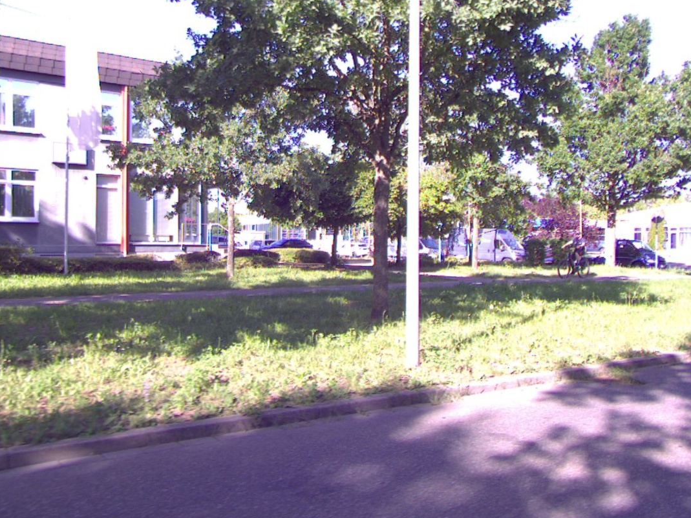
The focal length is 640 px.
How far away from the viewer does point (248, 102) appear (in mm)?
12492

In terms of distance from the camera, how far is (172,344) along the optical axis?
8.15m

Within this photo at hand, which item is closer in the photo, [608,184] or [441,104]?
[441,104]

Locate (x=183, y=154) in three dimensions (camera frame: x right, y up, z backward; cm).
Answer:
(-500, 309, -1899)

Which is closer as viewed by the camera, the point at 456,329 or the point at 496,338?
the point at 496,338

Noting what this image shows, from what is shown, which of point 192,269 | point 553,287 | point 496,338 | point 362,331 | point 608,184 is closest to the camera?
point 496,338

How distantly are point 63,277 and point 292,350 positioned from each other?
11.6 metres

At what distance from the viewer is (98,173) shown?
994 inches

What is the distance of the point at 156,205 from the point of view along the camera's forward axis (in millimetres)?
27020

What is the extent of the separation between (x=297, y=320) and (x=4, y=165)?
1779 cm

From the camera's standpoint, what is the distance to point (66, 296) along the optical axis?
1340 cm

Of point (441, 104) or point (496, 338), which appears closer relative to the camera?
point (496, 338)

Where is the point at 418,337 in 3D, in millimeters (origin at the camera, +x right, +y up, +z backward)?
(987, -1058, -9340)

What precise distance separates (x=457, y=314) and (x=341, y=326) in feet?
9.30

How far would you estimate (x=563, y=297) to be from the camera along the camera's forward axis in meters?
15.1

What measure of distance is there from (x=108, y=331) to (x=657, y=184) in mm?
33092

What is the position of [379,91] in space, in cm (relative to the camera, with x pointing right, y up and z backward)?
(55, 276, -1105)

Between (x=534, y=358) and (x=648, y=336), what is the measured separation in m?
2.76

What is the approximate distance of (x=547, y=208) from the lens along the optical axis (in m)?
57.7

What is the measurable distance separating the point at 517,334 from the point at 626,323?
234cm

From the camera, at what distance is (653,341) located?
996 centimetres

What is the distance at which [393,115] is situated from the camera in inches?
536

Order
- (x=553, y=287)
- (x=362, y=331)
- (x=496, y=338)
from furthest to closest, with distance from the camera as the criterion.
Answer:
1. (x=553, y=287)
2. (x=362, y=331)
3. (x=496, y=338)
